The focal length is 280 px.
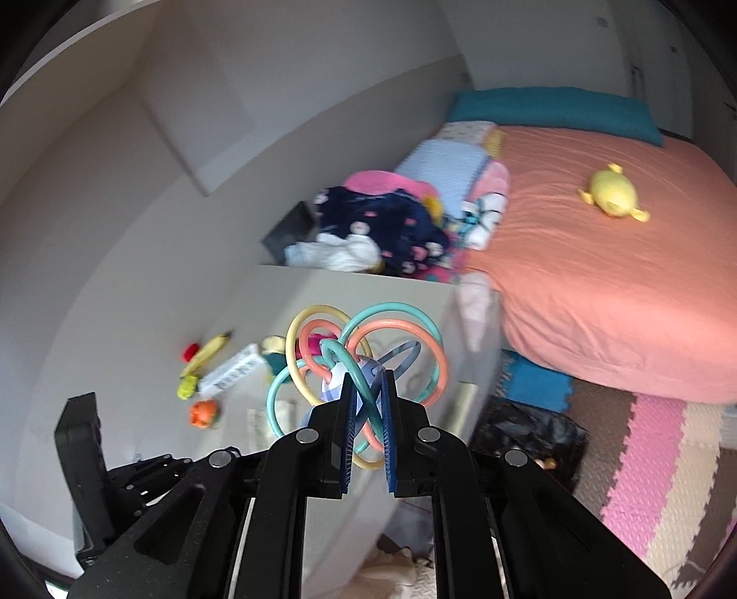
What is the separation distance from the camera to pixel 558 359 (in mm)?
757

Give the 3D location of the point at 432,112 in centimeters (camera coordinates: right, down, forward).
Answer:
(35.7, -109.4, 125.7)

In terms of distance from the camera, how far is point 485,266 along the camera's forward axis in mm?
734

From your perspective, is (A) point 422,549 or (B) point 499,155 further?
(B) point 499,155

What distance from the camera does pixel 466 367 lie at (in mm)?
544

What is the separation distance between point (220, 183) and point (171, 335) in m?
0.36

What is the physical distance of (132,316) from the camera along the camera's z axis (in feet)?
1.39

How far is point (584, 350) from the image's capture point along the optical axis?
66.4 cm

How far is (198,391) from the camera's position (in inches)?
18.00

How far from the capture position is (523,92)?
116.8cm

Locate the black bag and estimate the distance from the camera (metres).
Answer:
(530,426), 0.658 metres

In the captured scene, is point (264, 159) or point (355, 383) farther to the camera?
point (264, 159)

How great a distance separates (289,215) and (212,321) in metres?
0.34

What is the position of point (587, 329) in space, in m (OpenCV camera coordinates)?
(0.605, 0.054, 0.607)

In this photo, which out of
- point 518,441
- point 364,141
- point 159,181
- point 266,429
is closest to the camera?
point 266,429

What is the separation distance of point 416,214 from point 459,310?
0.936 ft

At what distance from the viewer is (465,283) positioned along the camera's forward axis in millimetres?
708

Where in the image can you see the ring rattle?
(357, 364)

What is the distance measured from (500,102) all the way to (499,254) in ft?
4.23
